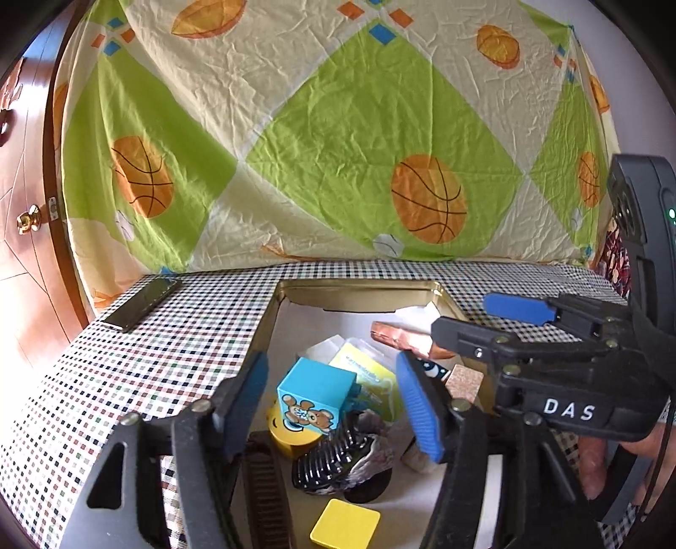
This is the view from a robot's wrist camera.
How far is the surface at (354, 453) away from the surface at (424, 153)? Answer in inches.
16.7 in.
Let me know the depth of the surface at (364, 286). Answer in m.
0.304 m.
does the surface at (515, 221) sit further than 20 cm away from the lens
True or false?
True.
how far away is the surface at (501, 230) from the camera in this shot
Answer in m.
0.438 m.
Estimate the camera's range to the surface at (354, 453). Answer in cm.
10.4 cm.
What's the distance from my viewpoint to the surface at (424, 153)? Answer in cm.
36.5 cm.
